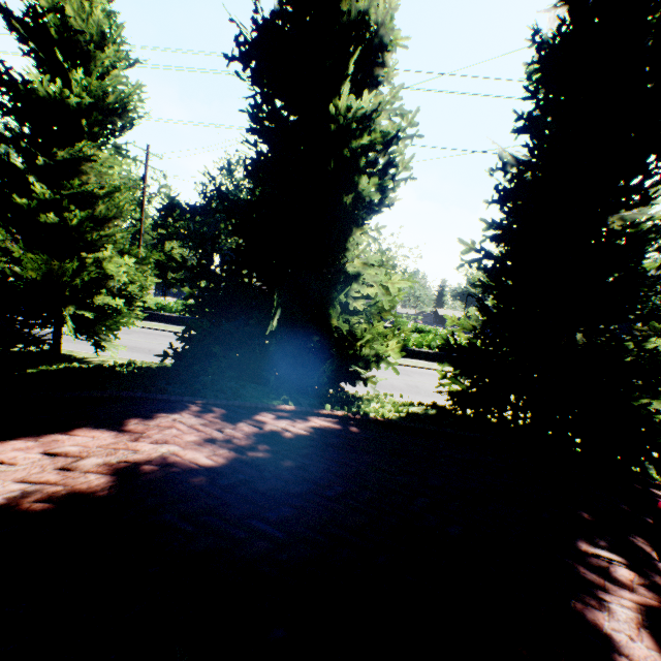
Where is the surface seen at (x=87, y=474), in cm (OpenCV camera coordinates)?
(-191, 113, 259)

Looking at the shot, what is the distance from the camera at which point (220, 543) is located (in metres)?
2.11

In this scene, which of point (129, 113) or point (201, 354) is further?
point (129, 113)

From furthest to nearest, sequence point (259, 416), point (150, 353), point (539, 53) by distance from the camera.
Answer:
point (150, 353) > point (539, 53) > point (259, 416)

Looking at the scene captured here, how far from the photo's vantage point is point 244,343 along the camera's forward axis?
623 cm

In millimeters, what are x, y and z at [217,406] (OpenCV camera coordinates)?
(-1579, 1060, 4613)

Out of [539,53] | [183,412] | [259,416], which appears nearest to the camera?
[183,412]

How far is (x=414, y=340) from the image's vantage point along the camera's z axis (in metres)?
25.0

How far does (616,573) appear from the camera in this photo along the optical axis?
2844 millimetres

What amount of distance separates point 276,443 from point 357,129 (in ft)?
18.0

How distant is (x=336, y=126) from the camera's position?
548 centimetres

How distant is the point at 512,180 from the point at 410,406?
5.35 meters

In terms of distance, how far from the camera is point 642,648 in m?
2.10

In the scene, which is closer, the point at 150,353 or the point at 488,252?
the point at 488,252

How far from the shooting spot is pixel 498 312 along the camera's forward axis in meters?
6.86

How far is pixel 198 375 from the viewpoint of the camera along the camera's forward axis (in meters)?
5.79

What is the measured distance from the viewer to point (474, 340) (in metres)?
8.19

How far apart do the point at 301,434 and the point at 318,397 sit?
1454 millimetres

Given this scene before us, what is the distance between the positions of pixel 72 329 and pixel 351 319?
18.8 feet

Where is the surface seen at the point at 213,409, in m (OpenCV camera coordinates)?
(-1.59, 1.07, 4.47)

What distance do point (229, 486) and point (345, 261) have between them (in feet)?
14.9

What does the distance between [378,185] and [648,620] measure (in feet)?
20.6

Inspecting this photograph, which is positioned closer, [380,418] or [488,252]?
[380,418]
